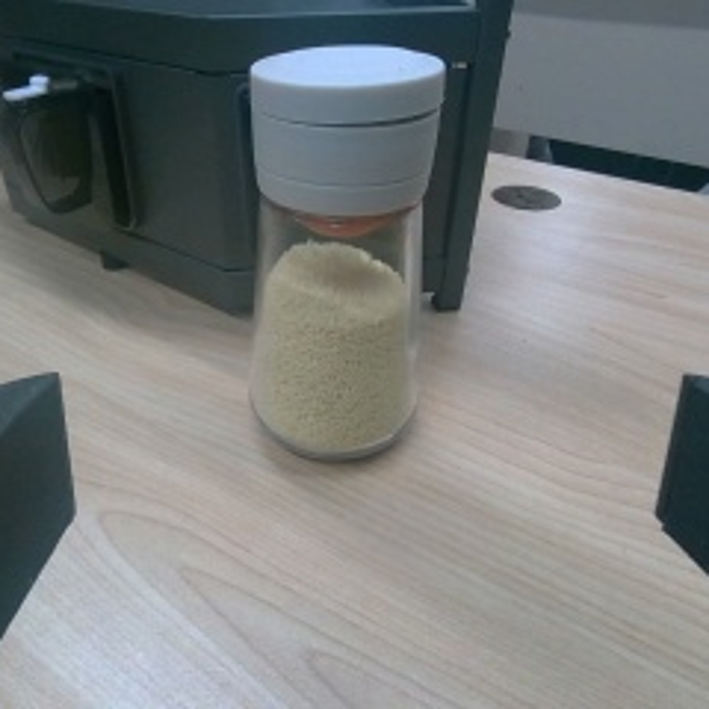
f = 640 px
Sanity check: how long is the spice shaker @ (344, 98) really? Approximately 0.151 meters.
